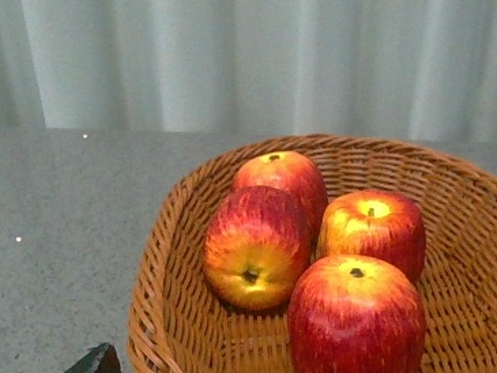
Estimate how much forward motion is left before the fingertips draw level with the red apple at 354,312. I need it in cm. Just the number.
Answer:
11.9
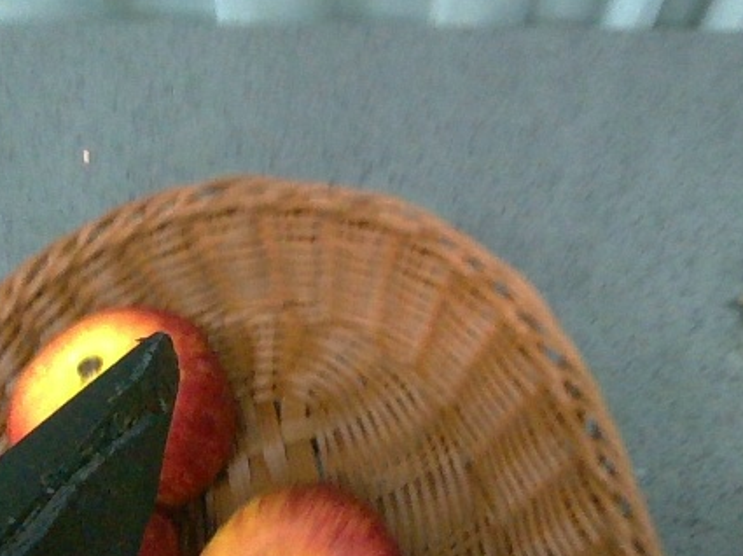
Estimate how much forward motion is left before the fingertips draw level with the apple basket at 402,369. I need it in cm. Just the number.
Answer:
13.6
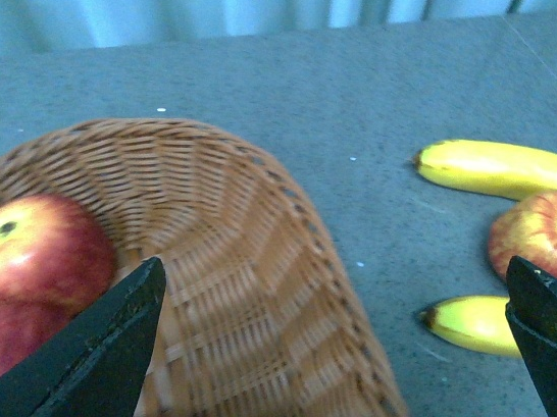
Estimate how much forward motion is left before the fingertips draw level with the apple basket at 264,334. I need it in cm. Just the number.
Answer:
8.8
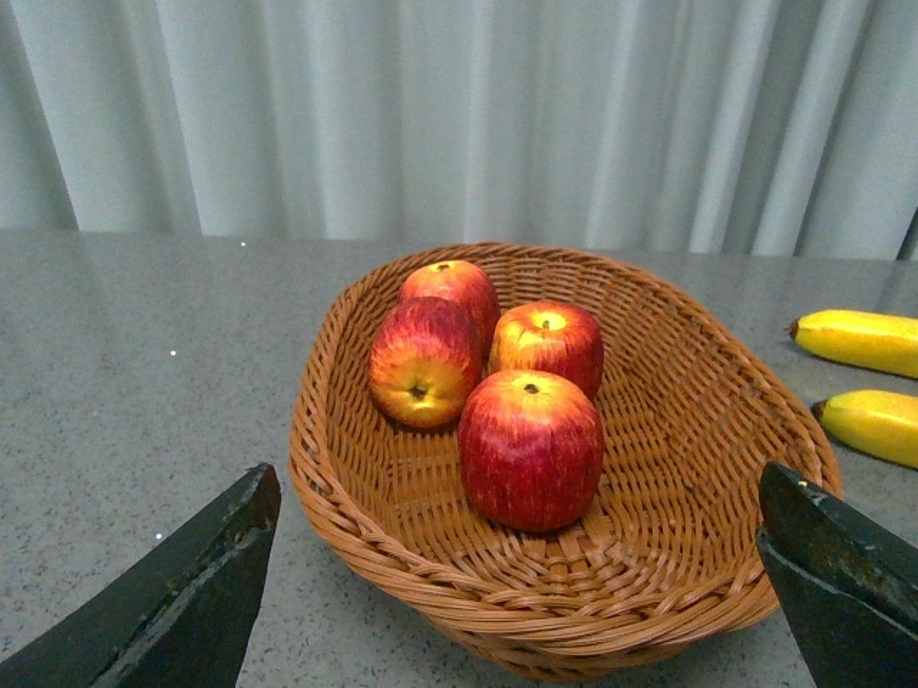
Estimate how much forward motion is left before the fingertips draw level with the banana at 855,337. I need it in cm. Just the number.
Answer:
29.3
